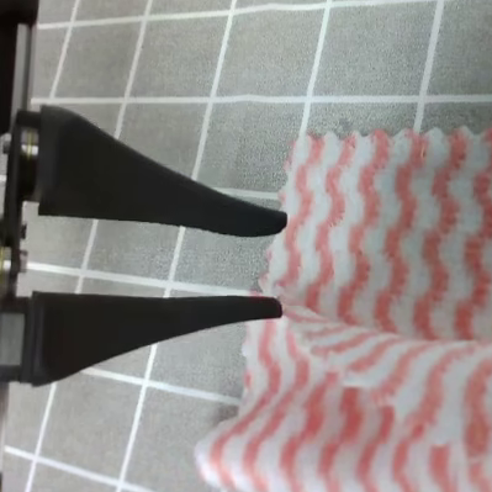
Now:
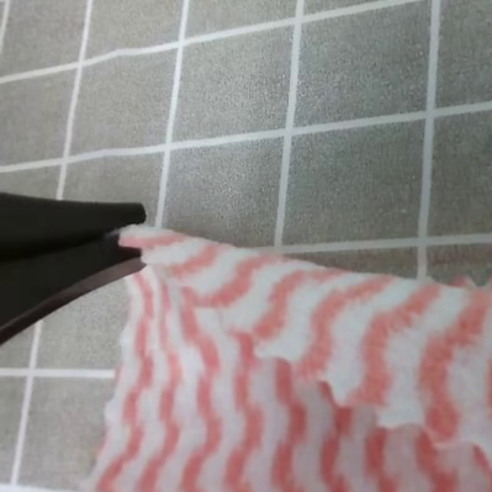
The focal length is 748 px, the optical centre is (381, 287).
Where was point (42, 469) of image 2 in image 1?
[197, 269]
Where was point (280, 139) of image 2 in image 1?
[433, 3]
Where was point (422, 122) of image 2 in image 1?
out of view
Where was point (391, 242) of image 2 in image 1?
out of view
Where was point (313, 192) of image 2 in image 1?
[460, 51]
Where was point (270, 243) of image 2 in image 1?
[416, 92]
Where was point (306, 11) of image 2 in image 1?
out of view
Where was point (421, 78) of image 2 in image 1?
out of view
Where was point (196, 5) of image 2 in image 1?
out of view
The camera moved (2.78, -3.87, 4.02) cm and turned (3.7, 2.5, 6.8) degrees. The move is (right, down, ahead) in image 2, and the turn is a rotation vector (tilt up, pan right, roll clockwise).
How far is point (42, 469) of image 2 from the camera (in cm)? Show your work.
Match in image 1: (197, 269)
Lens distortion: small
With the camera's turn undone = (197, 269) rotated by (-3.7, -2.5, -6.8) degrees = (164, 341)
Disparity in y = 341 - 469 = -128 px
Pixels from centre = 341 - 287 = 54 px
Depth = (focal length * move down - pixels from centre * move ahead) / disparity = (748 * (-3.87) - 54 * 4.02) / (-128) = (-2894.76 - 217.08) / (-128) = -3111.84 / (-128) = 24.3 cm
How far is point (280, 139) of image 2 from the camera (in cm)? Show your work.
Match in image 1: (433, 3)
Lens distortion: small
With the camera's turn undone = (433, 3) rotated by (-3.7, -2.5, -6.8) degrees = (369, 55)
Disparity in x = 369 - 280 = 89 px
Pixels from centre = 369 - 381 = -12 px
Depth = (focal length * move right - pixels from centre * move ahead) / disparity = (748 * 2.78 - (-12) * 4.02) / 89 = (2079.44 - (-48.24)) / 89 = 2127.68 / 89 = 23.9 cm
